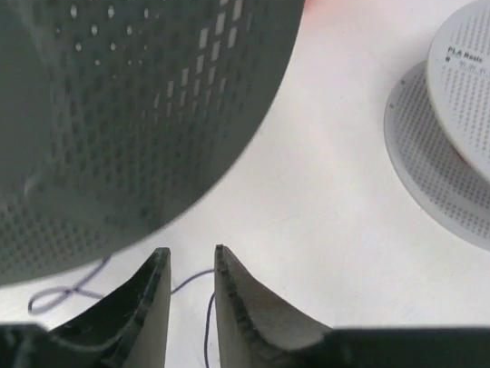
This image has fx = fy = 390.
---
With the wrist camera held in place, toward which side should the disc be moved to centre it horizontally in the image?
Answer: Left.
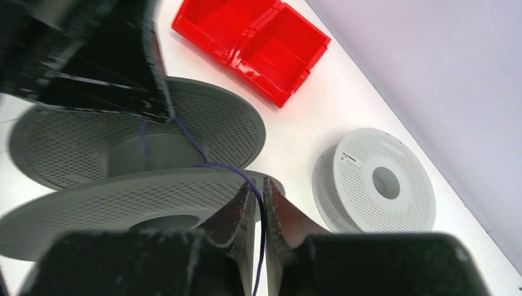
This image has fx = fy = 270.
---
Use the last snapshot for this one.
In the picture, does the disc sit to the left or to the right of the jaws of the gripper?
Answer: Left.
